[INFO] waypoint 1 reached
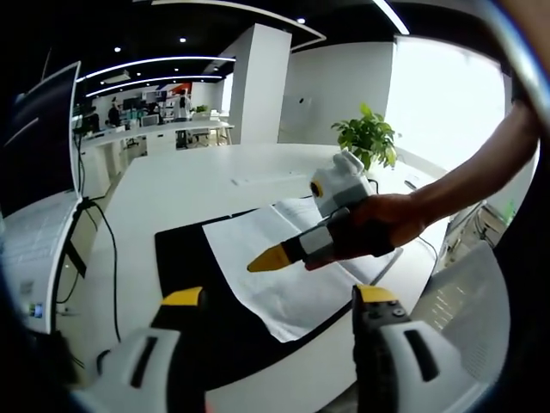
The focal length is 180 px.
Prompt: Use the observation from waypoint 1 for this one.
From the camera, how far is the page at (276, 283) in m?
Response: 0.27 m

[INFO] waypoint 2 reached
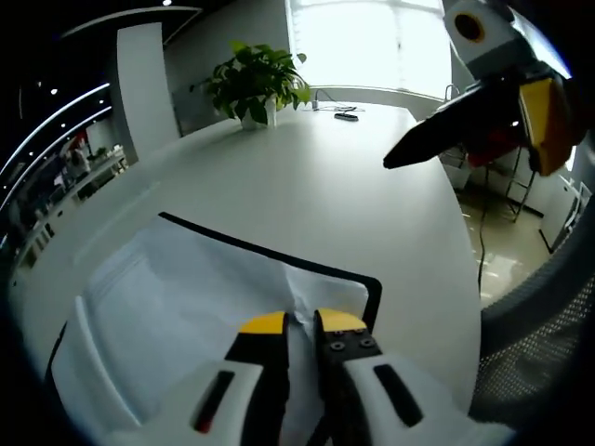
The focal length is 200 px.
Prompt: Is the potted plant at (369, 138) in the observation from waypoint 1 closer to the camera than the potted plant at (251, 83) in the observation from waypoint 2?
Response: no

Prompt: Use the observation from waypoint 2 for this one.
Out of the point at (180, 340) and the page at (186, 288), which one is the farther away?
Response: the page at (186, 288)

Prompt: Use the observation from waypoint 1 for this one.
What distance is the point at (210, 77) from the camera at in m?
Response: 5.32 m

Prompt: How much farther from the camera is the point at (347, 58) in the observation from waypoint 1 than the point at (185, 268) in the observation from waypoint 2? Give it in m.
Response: 2.00 m

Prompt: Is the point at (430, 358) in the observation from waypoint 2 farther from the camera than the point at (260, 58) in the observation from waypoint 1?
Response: no

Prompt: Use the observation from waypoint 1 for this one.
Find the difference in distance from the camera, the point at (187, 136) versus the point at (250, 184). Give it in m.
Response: 3.09 m

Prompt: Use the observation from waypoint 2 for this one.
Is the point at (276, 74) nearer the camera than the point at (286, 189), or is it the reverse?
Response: the point at (286, 189)

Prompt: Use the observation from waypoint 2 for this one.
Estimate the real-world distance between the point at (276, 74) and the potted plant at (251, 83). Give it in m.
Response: 0.09 m

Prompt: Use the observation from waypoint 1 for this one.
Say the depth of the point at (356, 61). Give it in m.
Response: 2.07 m

